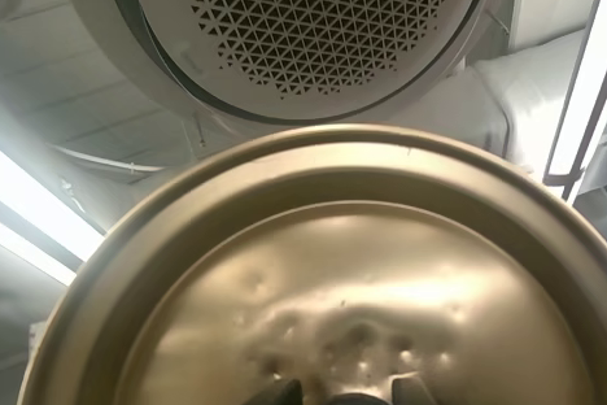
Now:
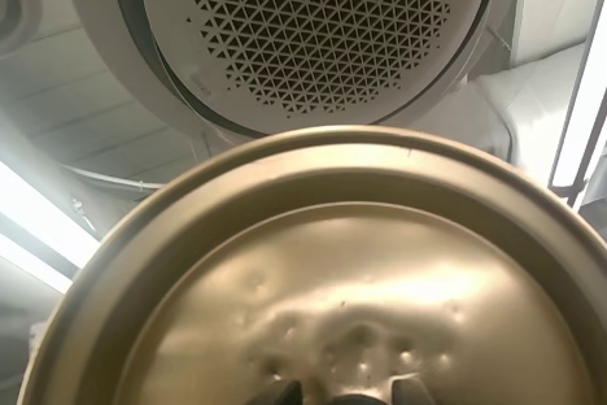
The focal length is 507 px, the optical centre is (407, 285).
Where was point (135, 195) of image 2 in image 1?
[127, 177]
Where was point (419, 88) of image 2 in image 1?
[416, 71]
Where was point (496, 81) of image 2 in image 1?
[494, 66]
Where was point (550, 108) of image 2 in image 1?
[548, 96]
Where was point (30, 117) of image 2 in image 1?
[18, 96]
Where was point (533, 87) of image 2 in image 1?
[531, 73]
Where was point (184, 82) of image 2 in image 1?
[175, 59]
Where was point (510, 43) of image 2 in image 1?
[509, 26]
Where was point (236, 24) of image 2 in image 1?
out of view
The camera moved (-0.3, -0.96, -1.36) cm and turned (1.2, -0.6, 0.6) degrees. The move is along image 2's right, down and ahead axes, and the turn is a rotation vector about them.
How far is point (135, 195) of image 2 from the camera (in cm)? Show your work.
Match in image 1: (127, 177)
Lens distortion: small
With the camera's turn undone = (127, 177) rotated by (-1.2, 0.6, -0.6) degrees = (134, 192)
Shift in y = 192 - 195 = -3 px, too small to triangulate
Estimated depth ≈ 210.3 cm
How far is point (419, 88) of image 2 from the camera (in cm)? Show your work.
Match in image 1: (416, 71)
Lens distortion: small
With the camera's turn undone = (416, 71) rotated by (-1.2, 0.6, -0.6) degrees = (419, 83)
Shift in y = 83 - 88 = -5 px, too small to triangulate
Estimated depth ≈ 145.2 cm
